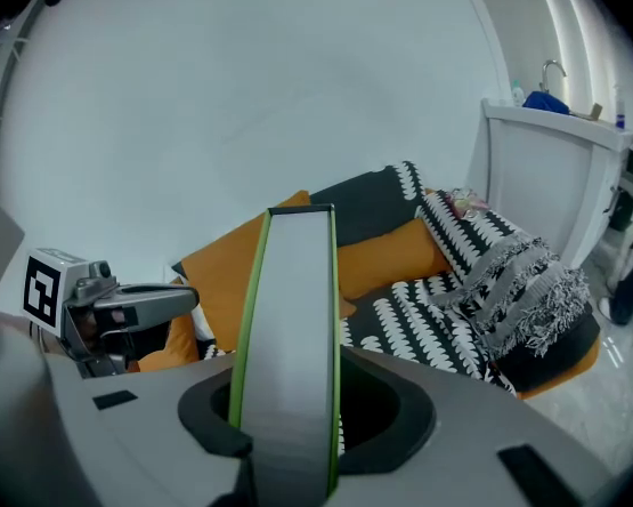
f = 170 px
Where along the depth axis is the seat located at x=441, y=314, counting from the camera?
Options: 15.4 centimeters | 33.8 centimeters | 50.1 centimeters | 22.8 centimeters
33.8 centimeters
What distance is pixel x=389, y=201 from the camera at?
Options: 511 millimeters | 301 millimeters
511 millimeters
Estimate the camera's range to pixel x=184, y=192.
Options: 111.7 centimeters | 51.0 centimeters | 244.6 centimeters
51.0 centimeters
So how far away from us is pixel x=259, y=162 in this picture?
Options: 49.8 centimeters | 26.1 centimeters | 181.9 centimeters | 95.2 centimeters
49.8 centimeters
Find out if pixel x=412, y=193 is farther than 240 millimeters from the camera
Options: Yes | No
Yes
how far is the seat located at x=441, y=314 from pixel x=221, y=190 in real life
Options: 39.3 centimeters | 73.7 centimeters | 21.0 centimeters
73.7 centimeters
